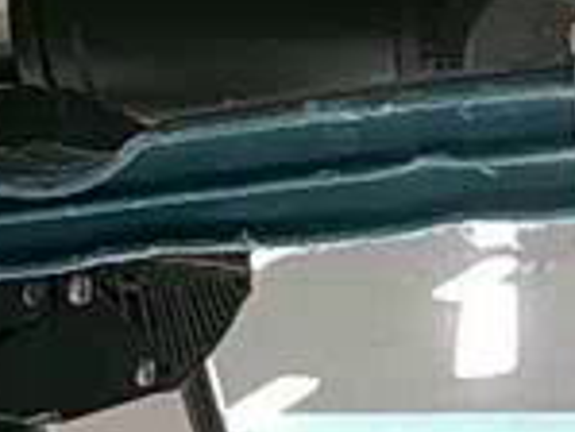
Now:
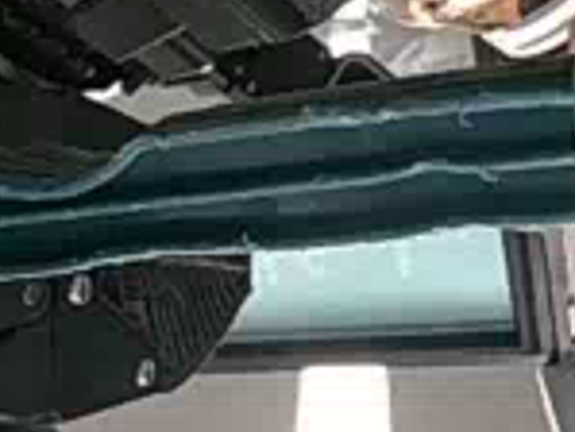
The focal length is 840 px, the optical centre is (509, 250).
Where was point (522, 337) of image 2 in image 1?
out of view
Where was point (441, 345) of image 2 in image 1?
out of view
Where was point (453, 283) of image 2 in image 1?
out of view
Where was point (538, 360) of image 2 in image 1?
out of view
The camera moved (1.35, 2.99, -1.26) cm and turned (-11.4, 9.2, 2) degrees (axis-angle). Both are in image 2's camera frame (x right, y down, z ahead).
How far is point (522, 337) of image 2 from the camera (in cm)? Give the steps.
Match in image 1: out of view, so can't triangulate
Estimated depth: about 89.4 cm
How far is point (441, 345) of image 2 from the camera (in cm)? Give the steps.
Match in image 1: out of view, so can't triangulate
Estimated depth: about 91.2 cm
